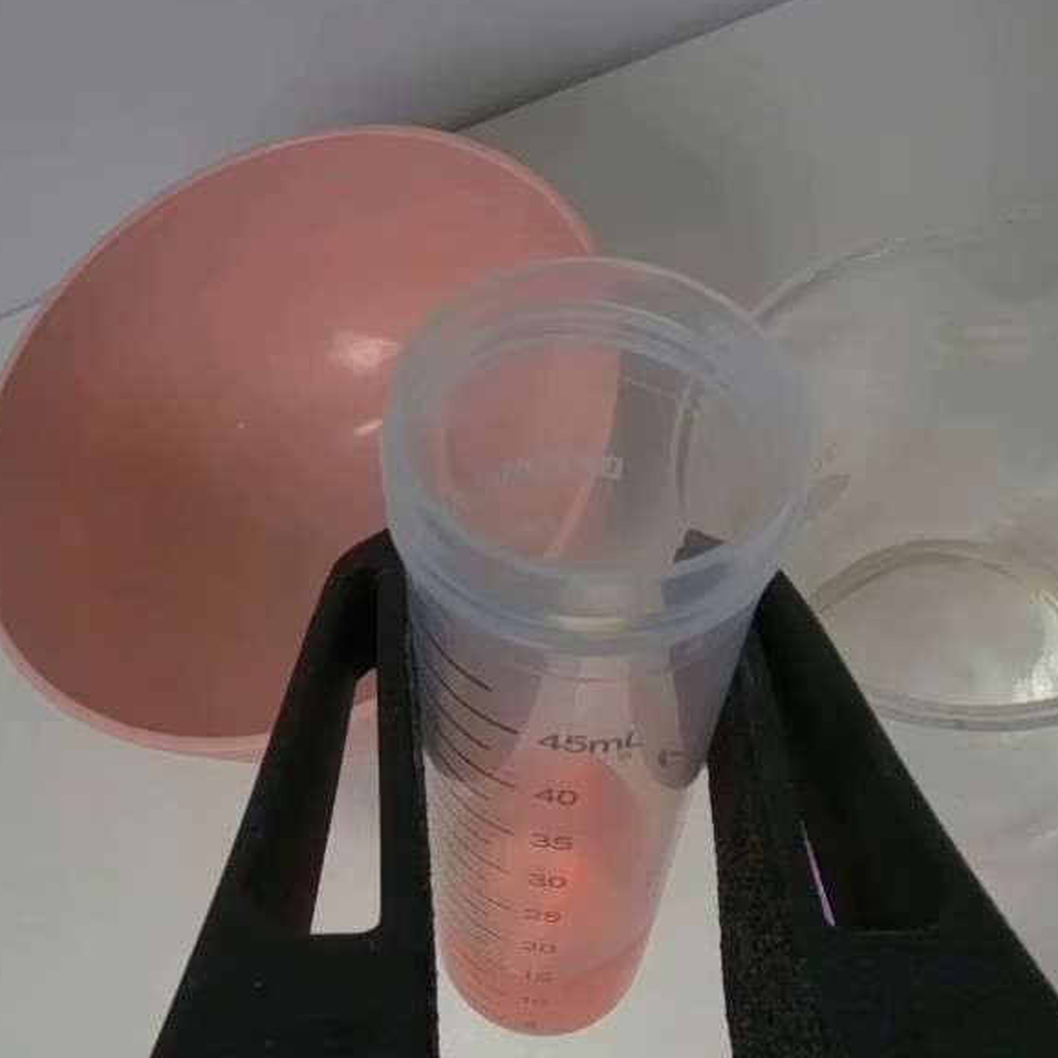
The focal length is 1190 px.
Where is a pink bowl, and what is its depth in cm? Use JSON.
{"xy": [178, 471], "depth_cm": 30.9}
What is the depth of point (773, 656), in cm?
10.8
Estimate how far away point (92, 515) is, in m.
0.29
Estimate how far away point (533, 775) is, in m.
0.11
